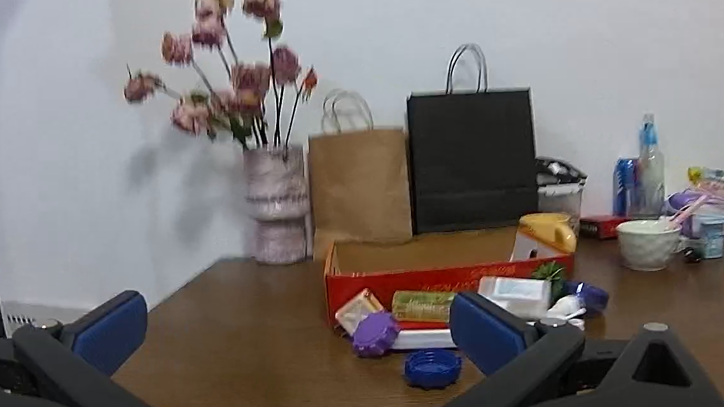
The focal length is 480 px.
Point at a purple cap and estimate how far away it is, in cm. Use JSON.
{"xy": [374, 337], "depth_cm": 47.1}
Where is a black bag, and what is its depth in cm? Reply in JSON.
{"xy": [469, 142], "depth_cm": 88.8}
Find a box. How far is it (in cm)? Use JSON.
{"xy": [413, 257], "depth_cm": 78.0}
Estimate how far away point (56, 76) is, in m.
1.139
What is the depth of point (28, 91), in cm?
115.6
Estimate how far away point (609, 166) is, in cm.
94.3
